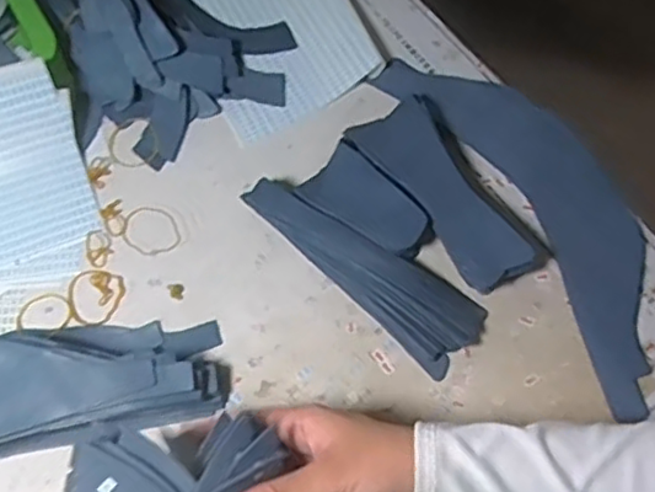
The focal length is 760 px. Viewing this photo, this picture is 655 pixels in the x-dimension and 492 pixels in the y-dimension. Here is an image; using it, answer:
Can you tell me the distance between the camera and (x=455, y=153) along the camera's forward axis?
570mm

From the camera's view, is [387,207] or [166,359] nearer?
[166,359]

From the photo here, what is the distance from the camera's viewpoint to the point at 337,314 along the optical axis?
0.53 meters

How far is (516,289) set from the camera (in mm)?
529

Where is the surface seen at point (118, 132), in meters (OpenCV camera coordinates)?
(-0.163, -0.089, 0.593)

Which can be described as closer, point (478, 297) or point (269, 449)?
point (269, 449)

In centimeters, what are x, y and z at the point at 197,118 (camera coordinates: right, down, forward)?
(-10.3, -10.1, 59.9)

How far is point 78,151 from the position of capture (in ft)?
1.88

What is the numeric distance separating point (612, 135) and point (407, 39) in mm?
1053

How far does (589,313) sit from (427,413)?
0.13m

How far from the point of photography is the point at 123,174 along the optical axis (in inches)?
22.71

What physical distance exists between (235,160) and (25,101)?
15.9 centimetres

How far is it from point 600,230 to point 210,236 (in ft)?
0.92

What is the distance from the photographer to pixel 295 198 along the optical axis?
53.8 centimetres

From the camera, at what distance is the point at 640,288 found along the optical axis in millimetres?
520

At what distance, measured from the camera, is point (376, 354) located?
0.51 meters

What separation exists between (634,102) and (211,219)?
46.32 inches

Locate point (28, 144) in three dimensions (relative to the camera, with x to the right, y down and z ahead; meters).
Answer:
(-0.222, -0.075, 0.565)

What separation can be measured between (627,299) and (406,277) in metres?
0.15

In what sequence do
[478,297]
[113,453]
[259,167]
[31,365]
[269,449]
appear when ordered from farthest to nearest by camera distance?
[259,167], [478,297], [31,365], [269,449], [113,453]

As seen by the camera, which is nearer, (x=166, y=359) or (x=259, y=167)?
(x=166, y=359)

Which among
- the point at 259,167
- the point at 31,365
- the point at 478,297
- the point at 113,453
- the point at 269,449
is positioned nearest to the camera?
the point at 113,453

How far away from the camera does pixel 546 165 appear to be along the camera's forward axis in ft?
1.80
